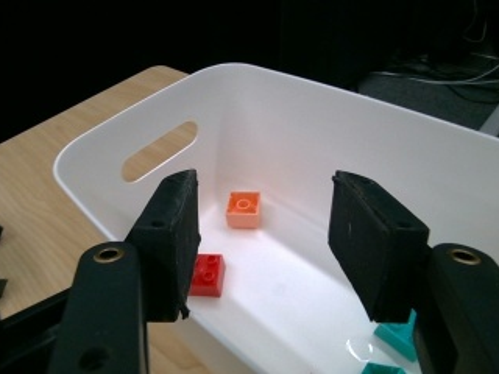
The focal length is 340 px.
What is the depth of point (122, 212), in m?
0.283
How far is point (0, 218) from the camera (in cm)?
40.1
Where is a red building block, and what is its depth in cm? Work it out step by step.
Location: (209, 262)
Opposite edges: (205, 294), (208, 254)
Apparent span = √((208 - 205)² + (294 - 254)²) = 40 px
Real span ≈ 3.4 cm
Depth = focal length · real span / apparent span = 340 · 3.4 / 40 = 28.9 cm
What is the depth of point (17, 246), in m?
0.366
